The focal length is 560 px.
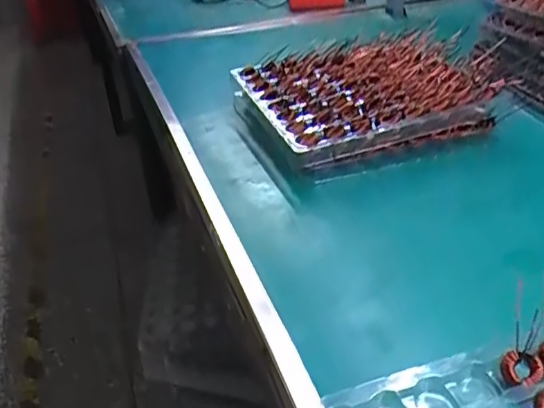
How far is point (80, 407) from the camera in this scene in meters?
1.250

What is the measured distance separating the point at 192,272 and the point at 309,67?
36.0cm

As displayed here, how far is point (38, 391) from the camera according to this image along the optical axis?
4.147 ft

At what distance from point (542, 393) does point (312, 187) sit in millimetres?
349

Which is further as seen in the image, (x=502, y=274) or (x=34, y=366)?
(x=34, y=366)

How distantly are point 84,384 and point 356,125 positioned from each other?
3.253 feet

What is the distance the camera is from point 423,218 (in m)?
0.752

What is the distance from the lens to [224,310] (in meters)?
0.849

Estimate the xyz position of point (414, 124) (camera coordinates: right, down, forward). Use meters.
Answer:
(0.177, -0.098, 0.687)

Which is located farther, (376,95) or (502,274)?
(502,274)

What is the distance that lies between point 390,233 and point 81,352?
96.5 centimetres

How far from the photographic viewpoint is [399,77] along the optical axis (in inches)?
29.36

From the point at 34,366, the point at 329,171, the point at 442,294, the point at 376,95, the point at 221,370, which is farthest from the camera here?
the point at 34,366

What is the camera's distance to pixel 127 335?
144.7 cm

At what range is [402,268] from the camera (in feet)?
2.520

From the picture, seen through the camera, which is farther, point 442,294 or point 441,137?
point 442,294

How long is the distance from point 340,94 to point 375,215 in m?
0.168

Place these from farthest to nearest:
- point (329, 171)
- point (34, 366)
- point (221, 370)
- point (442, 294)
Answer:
point (34, 366) → point (221, 370) → point (442, 294) → point (329, 171)

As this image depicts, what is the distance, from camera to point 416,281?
30.61 inches

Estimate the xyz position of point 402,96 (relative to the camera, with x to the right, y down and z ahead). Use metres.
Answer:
(0.166, -0.137, 0.708)

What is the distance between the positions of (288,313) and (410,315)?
0.182 m

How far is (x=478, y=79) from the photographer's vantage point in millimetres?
716

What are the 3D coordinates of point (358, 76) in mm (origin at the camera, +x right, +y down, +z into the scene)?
(121, -180, 781)
